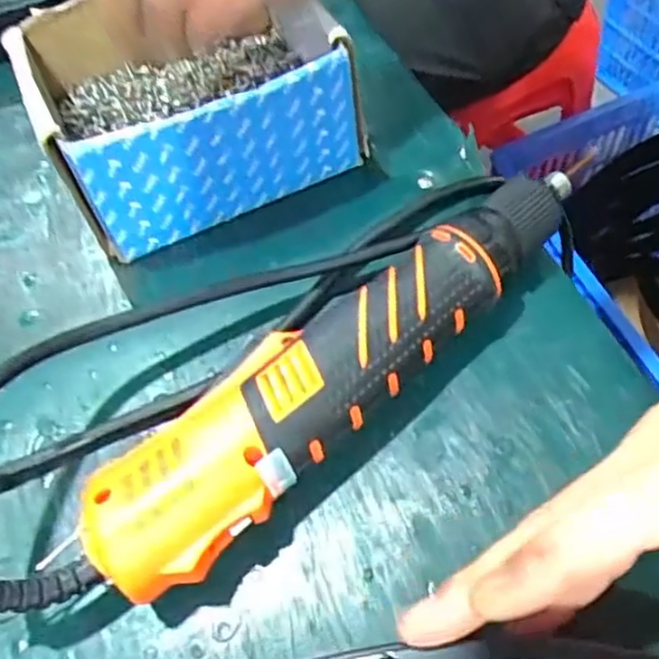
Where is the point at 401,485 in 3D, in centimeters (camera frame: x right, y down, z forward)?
(2.9, 6.2, 26.4)

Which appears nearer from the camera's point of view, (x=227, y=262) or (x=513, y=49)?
(x=227, y=262)

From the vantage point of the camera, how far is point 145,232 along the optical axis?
0.31 meters

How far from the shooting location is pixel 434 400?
0.905ft

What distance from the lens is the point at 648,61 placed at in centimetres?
133.3

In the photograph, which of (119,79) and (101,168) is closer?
(101,168)

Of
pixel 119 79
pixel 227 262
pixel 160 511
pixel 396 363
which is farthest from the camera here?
pixel 119 79

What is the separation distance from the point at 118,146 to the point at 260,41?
0.14 metres

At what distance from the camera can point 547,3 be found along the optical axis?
0.65 metres

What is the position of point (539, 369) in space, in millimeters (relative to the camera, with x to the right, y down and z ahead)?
(89, 17, 281)

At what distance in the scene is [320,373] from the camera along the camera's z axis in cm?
24.1

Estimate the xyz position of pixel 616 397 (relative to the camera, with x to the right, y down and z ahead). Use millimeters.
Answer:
(119, 28, 272)

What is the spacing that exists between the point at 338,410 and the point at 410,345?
3.7cm

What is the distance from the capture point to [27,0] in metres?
0.42

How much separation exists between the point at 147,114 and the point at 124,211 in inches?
2.98

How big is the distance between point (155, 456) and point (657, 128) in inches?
35.47

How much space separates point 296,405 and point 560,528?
0.324ft

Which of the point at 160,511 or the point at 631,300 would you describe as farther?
the point at 631,300

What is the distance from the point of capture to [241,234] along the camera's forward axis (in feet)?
1.08

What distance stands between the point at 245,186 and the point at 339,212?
0.153 ft

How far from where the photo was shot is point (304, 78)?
0.924 feet

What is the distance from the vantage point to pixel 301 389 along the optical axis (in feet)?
0.79

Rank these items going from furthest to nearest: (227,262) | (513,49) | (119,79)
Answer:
(513,49), (119,79), (227,262)
